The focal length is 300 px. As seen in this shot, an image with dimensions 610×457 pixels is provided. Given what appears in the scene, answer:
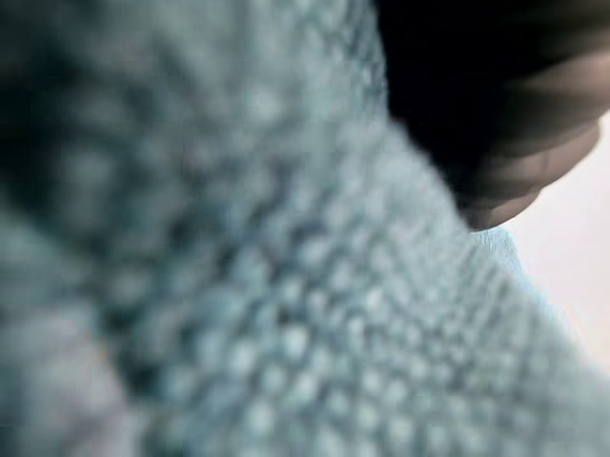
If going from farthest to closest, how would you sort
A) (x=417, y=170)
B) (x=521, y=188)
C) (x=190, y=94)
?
(x=521, y=188) → (x=417, y=170) → (x=190, y=94)

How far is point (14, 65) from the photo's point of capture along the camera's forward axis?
1.31 inches

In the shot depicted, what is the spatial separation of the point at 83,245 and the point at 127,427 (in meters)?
0.029

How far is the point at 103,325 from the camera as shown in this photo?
47mm

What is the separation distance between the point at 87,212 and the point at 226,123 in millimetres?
26

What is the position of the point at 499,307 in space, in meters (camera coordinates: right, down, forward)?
(0.030, 0.010, 0.047)

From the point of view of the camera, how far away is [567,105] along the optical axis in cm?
5.0

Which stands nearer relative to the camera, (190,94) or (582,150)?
(190,94)

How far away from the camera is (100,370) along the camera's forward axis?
0.045 m

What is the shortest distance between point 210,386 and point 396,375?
30 mm

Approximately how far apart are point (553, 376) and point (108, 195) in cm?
8.1

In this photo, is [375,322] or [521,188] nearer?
[375,322]

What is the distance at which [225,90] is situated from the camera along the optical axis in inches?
1.33

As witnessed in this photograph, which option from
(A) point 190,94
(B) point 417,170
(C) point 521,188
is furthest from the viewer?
(C) point 521,188

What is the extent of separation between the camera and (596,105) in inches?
1.93

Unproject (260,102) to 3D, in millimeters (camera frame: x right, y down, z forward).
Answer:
(-7, -20, 42)

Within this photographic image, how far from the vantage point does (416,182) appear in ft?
0.162

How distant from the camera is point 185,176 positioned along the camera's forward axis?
36mm

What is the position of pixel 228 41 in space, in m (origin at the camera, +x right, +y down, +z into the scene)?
(-0.011, -0.028, 0.040)

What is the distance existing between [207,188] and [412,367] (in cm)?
4.2

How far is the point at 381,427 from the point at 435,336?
0.68 inches

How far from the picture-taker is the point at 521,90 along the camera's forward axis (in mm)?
51
